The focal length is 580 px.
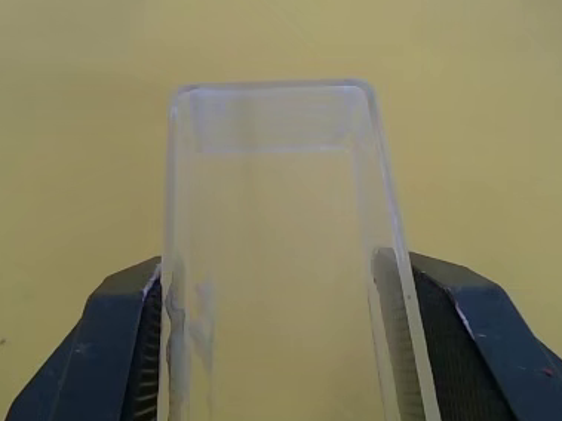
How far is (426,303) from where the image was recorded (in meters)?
0.081

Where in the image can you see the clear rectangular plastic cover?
(278, 298)

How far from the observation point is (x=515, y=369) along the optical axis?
6.6cm

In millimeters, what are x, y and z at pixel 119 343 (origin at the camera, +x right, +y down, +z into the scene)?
(-19, 15, 66)

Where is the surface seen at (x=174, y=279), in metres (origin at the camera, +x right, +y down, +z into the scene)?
(-0.016, 0.010, 0.087)

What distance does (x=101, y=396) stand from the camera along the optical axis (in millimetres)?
61

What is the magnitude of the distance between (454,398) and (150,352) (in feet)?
0.121

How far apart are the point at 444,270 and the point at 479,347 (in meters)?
0.017

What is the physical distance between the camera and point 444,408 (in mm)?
74

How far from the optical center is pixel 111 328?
6.8cm

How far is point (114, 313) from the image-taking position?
0.070 meters

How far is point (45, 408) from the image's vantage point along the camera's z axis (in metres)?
0.060

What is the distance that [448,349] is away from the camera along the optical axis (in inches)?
2.92
